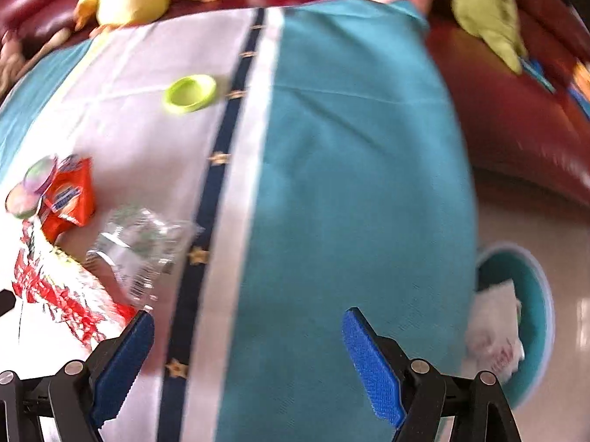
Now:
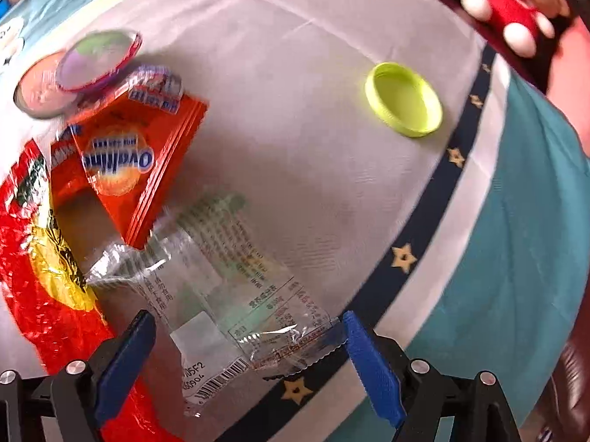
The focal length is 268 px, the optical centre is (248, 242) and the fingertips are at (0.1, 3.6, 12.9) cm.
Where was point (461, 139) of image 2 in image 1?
[239, 83]
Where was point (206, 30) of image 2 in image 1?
[85, 132]
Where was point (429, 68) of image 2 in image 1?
[206, 63]
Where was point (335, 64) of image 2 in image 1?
[150, 105]
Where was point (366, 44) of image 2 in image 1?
[164, 82]
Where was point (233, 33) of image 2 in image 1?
[99, 125]
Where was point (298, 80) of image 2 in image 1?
[134, 125]
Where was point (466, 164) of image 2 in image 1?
[247, 92]
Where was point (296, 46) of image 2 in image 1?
[129, 110]
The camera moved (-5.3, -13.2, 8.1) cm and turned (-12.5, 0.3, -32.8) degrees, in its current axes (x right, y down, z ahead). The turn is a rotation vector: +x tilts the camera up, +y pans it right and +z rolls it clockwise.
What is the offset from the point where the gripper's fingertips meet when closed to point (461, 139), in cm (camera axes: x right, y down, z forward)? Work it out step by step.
Same point in image 1: (239, 83)
Lens distortion: noticeable, but triangulation still works here
Without the rotation = (239, 83) rotated by (12.5, -0.3, 32.8) degrees = (357, 19)
Parallax in y = 19 - 139 = -120 px
Pixels from centre = 19 - 242 = -223 px
Depth = (focal length * move down - pixels from centre * move ahead) / parallax = (268 * (-13.2) - (-223) * 8.1) / (-120) = (-3537.6 - (-1806.3)) / (-120) = -1731.3 / (-120) = 14.4 cm
Right of the camera: about 16.2 cm
Down from the camera: about -7.9 cm
From the fingertips = (right, down, depth) - fingertips = (16.2, -7.9, 14.4) - (0.1, 3.6, 12.9) = (16.1, -11.5, 1.5) cm
Between the fingers? no
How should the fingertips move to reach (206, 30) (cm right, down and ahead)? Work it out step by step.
Same point in image 1: (85, 132)
Lens distortion: too large to triangulate
Estimated depth: about 14.6 cm
Right of the camera: about -3.1 cm
Down from the camera: about -15.3 cm
From the fingertips = (right, down, depth) - fingertips = (-3.1, -15.3, 14.6) - (0.1, 3.6, 12.9) = (-3.2, -18.9, 1.7) cm
Between the fingers? no
